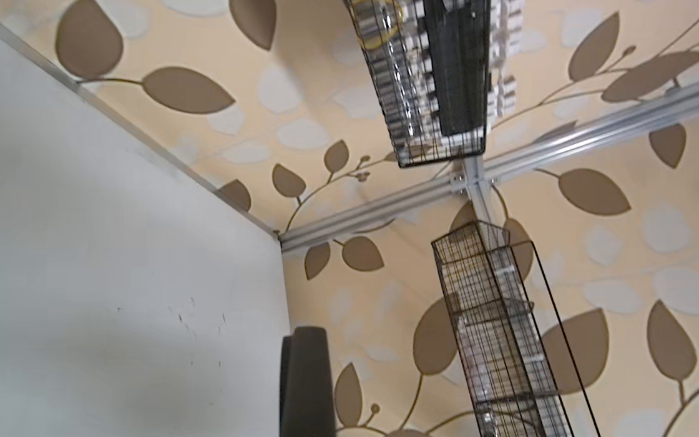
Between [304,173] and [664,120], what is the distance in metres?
0.615

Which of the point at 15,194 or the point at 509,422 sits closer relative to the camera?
the point at 15,194

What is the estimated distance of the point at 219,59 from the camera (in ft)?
1.687

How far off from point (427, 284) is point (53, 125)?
649mm

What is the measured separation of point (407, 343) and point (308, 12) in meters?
0.553

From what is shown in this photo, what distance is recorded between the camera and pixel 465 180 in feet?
2.742

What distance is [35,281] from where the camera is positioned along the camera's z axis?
33.9cm

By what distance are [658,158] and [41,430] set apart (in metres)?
0.934

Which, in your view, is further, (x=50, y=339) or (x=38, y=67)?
(x=38, y=67)

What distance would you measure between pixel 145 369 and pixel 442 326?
0.535 m

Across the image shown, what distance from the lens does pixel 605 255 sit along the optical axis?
2.430 feet

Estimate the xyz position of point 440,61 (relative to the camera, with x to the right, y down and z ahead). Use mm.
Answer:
(70, -115, 357)

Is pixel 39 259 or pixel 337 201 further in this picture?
pixel 337 201

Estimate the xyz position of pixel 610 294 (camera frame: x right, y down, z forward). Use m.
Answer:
(0.417, 0.120, 0.715)

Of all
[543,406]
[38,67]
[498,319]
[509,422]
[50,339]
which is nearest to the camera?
[50,339]

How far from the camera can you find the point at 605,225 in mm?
758

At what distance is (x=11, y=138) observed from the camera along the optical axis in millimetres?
363

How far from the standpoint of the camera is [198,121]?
0.589m

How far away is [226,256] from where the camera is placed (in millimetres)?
656

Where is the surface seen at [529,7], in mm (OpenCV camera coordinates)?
(213, -235, 560)

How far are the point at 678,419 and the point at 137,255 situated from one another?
2.532 ft

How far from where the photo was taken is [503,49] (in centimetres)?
34.8

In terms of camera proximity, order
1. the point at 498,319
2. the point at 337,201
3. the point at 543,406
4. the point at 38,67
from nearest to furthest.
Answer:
the point at 38,67, the point at 543,406, the point at 498,319, the point at 337,201
